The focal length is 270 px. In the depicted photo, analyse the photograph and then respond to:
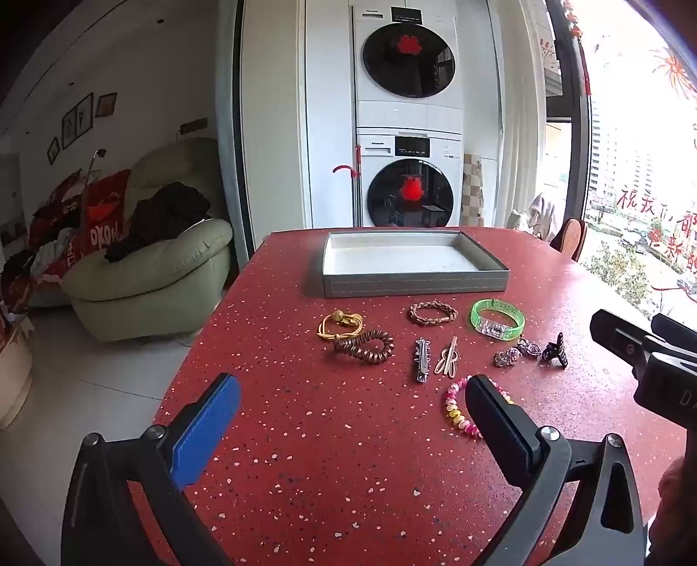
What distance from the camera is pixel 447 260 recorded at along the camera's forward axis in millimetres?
481

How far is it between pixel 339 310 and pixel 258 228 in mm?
986

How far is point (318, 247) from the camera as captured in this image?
57.6 cm

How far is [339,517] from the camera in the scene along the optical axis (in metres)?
0.135

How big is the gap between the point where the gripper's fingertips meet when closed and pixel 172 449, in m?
0.091

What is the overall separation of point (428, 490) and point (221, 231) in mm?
1159

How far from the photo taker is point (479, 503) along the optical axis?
13.0cm

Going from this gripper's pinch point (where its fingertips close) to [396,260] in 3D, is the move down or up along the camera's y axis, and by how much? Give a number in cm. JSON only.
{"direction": "up", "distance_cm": 10.4}

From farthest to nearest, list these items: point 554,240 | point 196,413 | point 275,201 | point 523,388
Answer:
point 275,201, point 554,240, point 523,388, point 196,413

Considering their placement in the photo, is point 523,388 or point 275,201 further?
point 275,201

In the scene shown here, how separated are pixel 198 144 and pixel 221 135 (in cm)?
49.4

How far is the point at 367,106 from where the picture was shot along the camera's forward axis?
113.3cm

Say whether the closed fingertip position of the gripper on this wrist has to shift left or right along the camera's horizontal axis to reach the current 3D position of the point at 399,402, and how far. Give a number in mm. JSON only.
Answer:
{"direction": "right", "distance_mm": 43}

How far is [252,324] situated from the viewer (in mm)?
335

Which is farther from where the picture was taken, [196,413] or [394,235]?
[394,235]

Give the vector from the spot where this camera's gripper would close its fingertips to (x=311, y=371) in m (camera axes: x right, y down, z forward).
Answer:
(-0.039, 0.039, 0.129)

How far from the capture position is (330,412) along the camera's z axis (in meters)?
0.216

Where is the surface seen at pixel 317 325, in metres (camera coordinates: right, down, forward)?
(-0.042, 0.034, 0.327)

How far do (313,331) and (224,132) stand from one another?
1133mm

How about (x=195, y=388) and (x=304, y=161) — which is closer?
(x=195, y=388)

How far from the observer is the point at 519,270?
454 mm

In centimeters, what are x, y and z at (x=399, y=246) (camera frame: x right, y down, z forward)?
(10.1, -10.7, 54.8)

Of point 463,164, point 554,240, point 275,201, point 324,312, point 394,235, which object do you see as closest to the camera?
point 324,312

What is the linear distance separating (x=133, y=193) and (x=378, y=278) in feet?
5.912

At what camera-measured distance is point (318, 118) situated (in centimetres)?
118.3

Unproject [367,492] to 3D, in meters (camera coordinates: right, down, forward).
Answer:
(0.011, 0.135, 0.151)

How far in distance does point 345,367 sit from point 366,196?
128.3 centimetres
